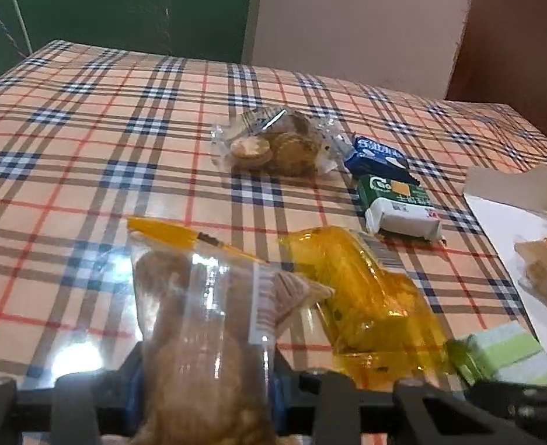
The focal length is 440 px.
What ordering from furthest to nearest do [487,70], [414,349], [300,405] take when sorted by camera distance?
[487,70]
[414,349]
[300,405]

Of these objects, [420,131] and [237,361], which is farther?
[420,131]

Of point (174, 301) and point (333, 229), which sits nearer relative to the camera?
point (174, 301)

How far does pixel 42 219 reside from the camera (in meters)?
0.259

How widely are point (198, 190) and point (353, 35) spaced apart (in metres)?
1.470

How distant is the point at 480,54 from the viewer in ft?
5.221

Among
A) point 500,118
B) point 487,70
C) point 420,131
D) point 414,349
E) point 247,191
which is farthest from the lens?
point 487,70

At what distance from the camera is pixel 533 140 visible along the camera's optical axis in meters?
0.642

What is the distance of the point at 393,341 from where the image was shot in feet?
0.708

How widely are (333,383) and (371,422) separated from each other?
14 mm

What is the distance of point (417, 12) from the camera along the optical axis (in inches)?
59.26

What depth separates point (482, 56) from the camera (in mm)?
1598

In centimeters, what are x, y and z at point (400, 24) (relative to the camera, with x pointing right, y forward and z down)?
(51.8, 153.4, -77.2)

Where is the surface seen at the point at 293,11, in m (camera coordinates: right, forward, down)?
(0.097, 1.489, -0.781)

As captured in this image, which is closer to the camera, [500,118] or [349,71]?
[500,118]

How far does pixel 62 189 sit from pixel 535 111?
207.4cm

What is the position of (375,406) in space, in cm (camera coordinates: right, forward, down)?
(2.5, 9.3, 4.2)

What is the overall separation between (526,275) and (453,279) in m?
0.081

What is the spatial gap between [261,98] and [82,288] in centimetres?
35.1

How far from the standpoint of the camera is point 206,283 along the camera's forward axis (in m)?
0.124

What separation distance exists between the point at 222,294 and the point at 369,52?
168.6 centimetres

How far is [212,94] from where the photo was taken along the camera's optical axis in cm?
49.8

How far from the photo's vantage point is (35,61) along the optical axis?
20.56 inches
